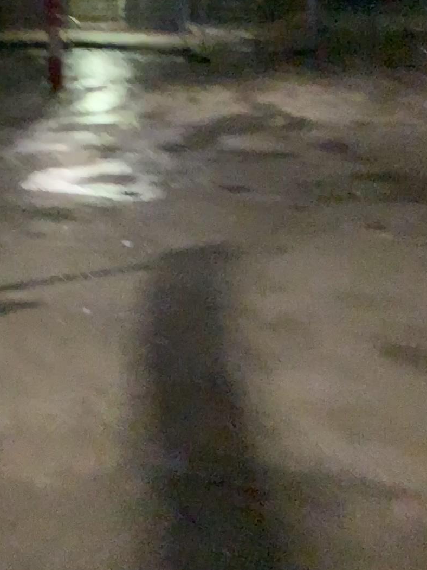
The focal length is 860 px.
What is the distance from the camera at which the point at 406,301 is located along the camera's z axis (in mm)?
4460

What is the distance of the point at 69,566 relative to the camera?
2522mm

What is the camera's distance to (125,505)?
9.19 feet

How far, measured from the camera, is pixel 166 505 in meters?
2.80

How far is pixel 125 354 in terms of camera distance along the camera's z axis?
12.5 feet

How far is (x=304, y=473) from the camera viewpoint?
298 cm

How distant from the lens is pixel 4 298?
4433 millimetres

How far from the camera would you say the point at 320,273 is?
4.91 metres

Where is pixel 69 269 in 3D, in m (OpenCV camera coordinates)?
(-0.83, -0.09, 4.89)

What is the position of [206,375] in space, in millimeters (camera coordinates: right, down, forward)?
(-29, 378, 3647)

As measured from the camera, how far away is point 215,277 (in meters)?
4.82

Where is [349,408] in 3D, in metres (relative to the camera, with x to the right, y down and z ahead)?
(0.52, 0.47, 3.40)
